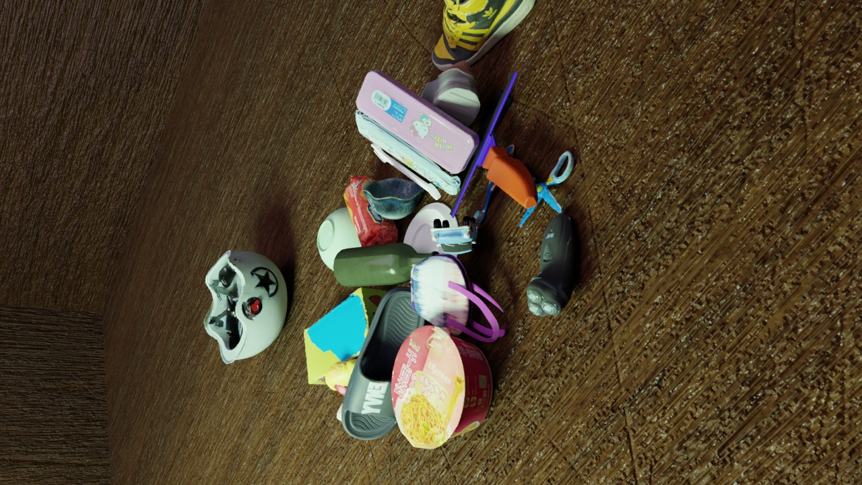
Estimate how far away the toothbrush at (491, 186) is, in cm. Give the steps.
Edge pixels: (512, 144), (476, 223)
True size across the line of sight ≈ 13.6 cm
Size in the image = √((512 − 476)² + (223 − 144)²) = 87 px
Focal length ≈ 620 px
Distance = focal length × true size ÷ size in the image = 620 × 13.6 ÷ 87 = 96.9 cm
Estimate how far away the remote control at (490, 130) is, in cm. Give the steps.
Edge pixels: (511, 87), (478, 167)
True size across the line of sight ≈ 14.0 cm
Size in the image = √((511 − 478)² + (167 − 87)²) = 87 px
Distance = focal length × true size ÷ size in the image = 620 × 14.0 ÷ 87 = 99.8 cm
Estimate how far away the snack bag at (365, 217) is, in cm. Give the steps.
Edge pixels: (356, 176), (382, 244)
True size across the line of sight ≈ 13.9 cm
Size in the image = √((382 − 356)² + (244 − 176)²) = 73 px
Distance = focal length × true size ÷ size in the image = 620 × 13.9 ÷ 73 = 118.1 cm
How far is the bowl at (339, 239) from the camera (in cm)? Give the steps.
Edge pixels: (318, 252), (353, 223)
True size across the line of sight ≈ 9.4 cm
Size in the image = √((353 − 318)² + (252 − 223)²) = 45 px
Distance = focal length × true size ÷ size in the image = 620 × 9.4 ÷ 45 = 129.5 cm
